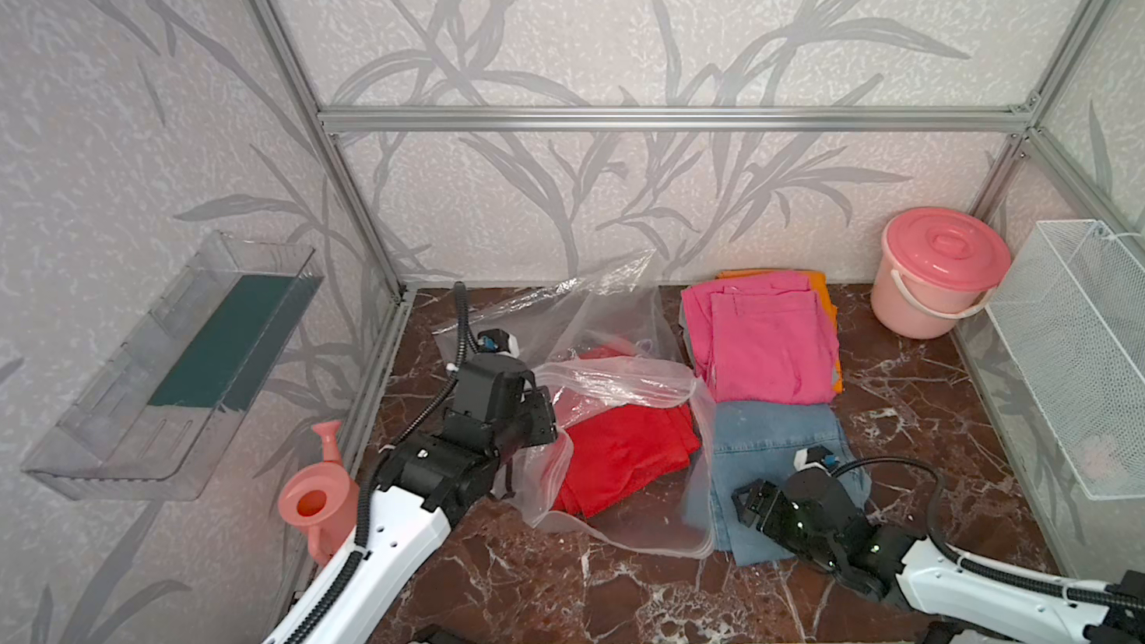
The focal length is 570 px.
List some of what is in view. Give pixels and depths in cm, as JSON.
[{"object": "orange folded trousers", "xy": [824, 297], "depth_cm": 115.2}, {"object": "pink lidded bucket", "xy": [914, 294], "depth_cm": 102.3}]
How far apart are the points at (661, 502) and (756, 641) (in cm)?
24.0
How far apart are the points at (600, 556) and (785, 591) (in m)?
0.278
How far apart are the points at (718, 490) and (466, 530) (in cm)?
39.8
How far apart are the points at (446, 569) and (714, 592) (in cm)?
40.3
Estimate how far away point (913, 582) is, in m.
0.581
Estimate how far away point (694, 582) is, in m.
0.846
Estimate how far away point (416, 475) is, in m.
0.511
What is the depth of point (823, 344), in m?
1.036
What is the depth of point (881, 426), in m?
1.016
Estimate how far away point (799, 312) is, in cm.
106.1
